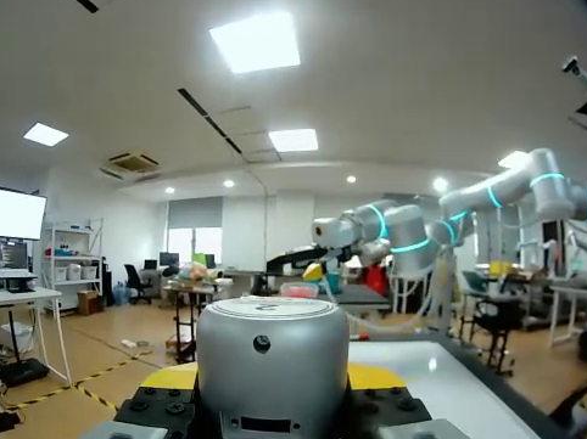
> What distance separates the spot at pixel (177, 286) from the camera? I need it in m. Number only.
2.035
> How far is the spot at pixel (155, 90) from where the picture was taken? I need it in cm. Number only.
205.5
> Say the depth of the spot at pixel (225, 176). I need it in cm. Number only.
446.3
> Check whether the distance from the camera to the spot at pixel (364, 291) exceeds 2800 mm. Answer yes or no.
No
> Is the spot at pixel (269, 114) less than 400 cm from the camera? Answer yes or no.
Yes
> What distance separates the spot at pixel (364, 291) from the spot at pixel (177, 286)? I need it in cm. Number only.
164.1
